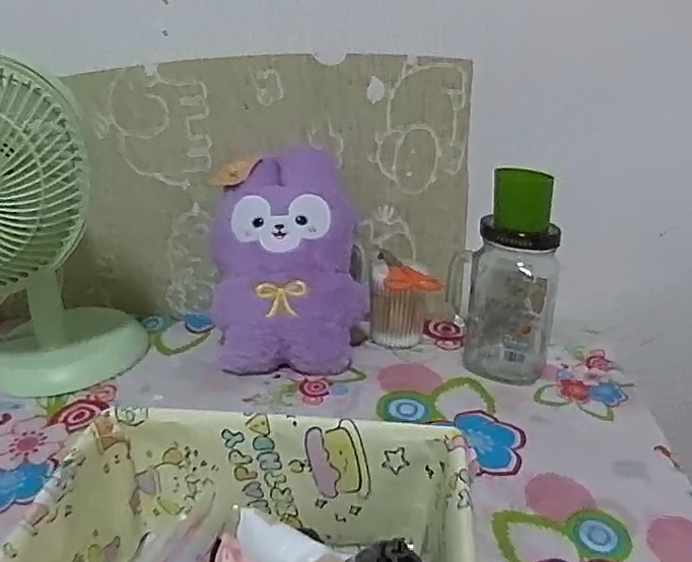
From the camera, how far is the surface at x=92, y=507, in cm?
28.4 centimeters
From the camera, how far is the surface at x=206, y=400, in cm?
51.4 centimeters
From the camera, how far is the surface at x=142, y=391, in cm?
52.8 centimeters
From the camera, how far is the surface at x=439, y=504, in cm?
28.1 centimeters
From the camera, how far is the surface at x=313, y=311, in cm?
54.6 centimeters
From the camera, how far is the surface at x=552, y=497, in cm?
40.2 centimeters
